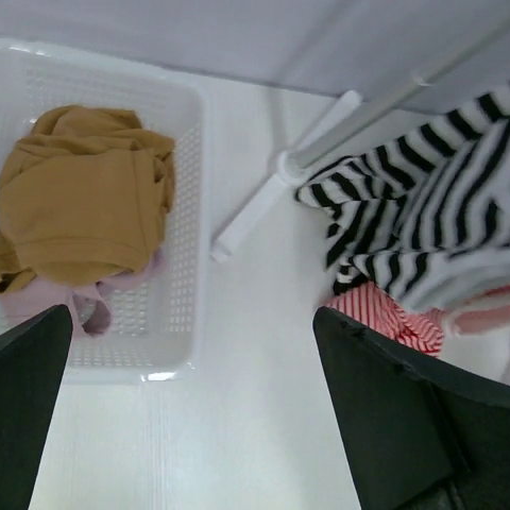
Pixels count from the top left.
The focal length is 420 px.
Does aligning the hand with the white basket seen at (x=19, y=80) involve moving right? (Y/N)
N.
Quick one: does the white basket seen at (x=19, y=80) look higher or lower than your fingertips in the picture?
Higher.
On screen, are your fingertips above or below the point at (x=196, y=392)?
Above.
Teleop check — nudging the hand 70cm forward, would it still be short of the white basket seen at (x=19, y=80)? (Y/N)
N.
